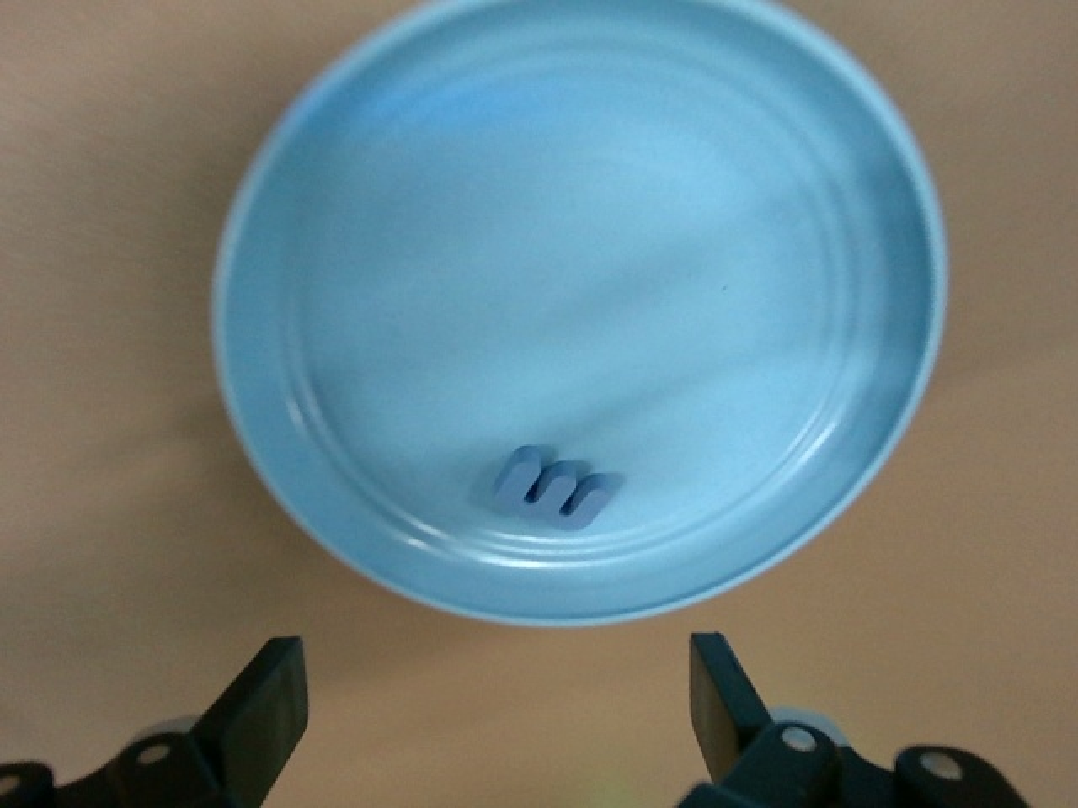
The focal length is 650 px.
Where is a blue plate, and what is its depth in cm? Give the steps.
Location: (627, 236)
Edge pixels: (214, 312), (942, 312)
Apparent span = 942 - 214 = 728 px
Real span ≈ 19.1 cm
Distance = focal length * real span / apparent span = 650 * 19.1 / 728 = 17.1 cm
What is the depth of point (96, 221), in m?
0.175
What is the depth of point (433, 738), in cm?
31.3
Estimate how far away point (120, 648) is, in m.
0.266
